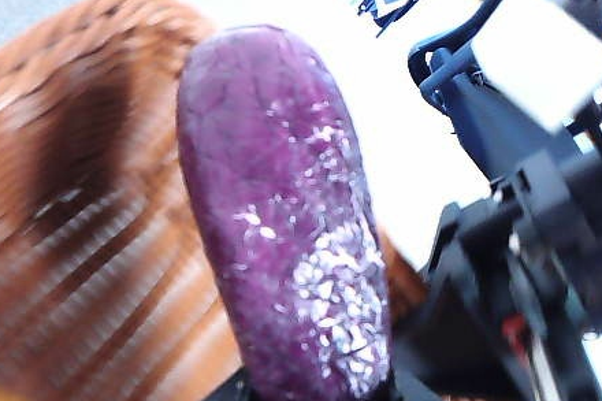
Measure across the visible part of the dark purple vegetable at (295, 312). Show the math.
Real size ≈ 2.7 cm
Opposite edges: (234, 327), (388, 292)
Size in the image = √((388 − 234)² + (327 − 292)²) = 158 px
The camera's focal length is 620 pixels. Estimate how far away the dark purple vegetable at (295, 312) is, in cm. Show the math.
Distance = focal length × real size ÷ size in the image = 620 × 2.7 ÷ 158 = 10.6 cm
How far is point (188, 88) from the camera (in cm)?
9.8
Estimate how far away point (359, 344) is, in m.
0.103
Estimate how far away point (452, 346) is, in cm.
22.2
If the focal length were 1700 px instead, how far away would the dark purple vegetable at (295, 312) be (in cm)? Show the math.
Distance = focal length × real size ÷ size in the image = 1700 × 2.7 ÷ 158 = 29.1 cm
